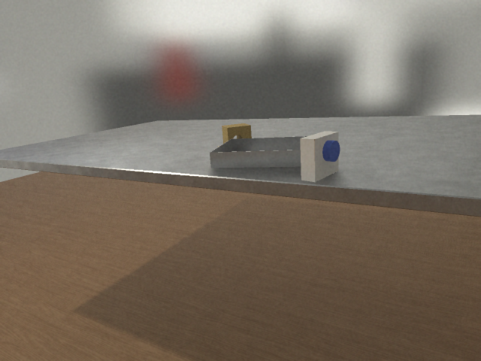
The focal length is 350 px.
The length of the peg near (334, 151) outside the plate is 1.5cm.
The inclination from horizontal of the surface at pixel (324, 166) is 90 deg.
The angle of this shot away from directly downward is 74 deg.
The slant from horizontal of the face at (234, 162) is 90 deg.
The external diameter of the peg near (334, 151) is 4.0cm.
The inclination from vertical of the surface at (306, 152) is 0 deg.
